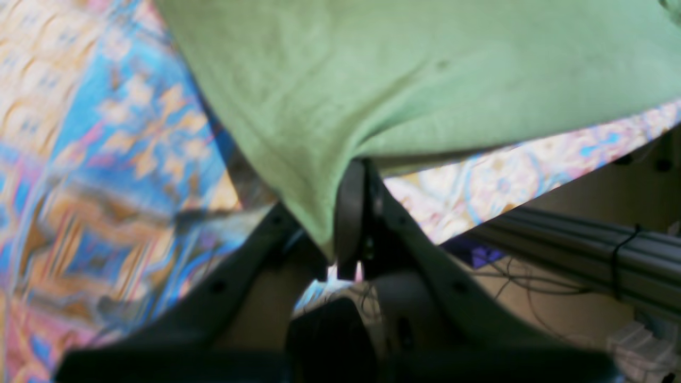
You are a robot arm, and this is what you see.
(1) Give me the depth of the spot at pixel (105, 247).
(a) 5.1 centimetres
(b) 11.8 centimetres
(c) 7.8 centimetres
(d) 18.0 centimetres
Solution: (d)
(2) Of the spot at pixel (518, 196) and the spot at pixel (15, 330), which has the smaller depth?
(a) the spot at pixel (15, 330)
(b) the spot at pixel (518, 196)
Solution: (a)
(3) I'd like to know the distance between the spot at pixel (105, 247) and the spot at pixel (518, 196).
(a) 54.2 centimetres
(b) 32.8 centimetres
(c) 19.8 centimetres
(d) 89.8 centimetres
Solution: (b)
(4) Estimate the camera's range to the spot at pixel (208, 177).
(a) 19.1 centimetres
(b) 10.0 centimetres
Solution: (a)
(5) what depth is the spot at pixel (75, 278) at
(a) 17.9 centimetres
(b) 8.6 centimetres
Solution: (a)
